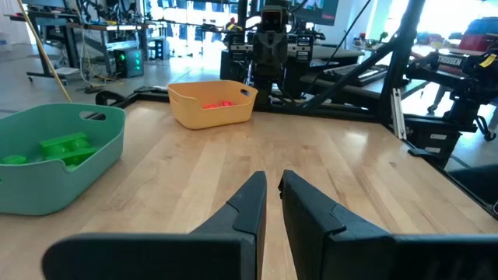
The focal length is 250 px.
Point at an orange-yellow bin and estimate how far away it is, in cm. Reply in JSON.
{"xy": [230, 89], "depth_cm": 70.3}
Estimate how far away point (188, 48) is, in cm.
498.1
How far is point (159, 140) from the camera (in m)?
0.51
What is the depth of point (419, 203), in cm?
39.1
